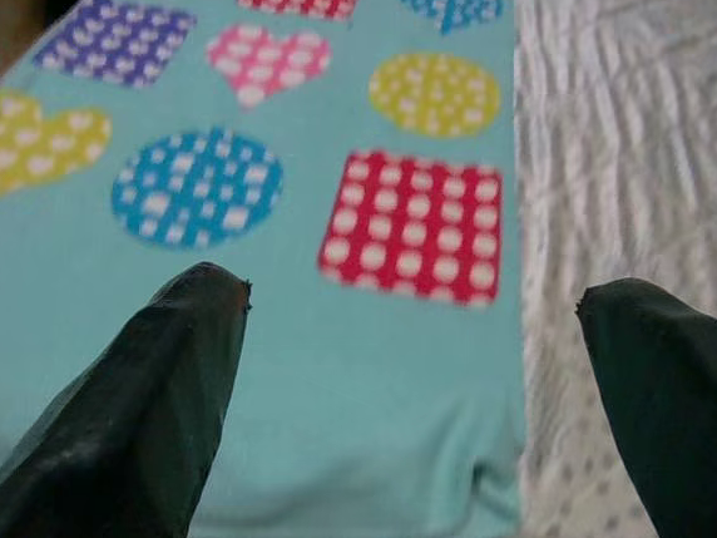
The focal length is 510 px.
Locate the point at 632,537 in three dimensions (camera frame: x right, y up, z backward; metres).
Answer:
(0.154, -0.151, -0.283)

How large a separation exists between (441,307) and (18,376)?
27.0cm

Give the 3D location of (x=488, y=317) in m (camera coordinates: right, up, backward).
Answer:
(0.092, -0.035, -0.360)

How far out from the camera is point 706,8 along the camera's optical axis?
0.660 m

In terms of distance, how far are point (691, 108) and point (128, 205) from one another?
55.6 centimetres

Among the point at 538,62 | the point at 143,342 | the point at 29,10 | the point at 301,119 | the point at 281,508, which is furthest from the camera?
the point at 29,10

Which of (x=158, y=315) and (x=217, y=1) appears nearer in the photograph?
(x=158, y=315)

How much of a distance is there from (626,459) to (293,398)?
249mm

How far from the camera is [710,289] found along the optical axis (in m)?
0.390

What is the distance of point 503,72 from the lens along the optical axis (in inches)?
21.10

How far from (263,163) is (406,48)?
230 mm

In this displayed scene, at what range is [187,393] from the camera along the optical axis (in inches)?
2.80

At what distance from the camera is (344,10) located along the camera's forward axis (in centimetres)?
58.6

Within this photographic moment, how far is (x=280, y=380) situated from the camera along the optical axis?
0.322 metres

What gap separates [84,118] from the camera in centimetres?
45.2

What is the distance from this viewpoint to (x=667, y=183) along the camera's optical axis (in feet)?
1.502

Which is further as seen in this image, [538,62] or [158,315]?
[538,62]

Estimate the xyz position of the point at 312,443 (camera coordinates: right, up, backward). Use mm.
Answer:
(-26, -97, -286)

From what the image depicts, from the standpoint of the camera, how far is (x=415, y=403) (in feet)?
1.029

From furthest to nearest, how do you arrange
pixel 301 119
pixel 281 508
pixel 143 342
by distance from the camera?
1. pixel 301 119
2. pixel 281 508
3. pixel 143 342

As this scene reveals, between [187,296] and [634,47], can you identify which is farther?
[634,47]

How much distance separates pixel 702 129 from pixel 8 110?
652 mm

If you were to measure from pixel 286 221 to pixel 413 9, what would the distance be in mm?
355
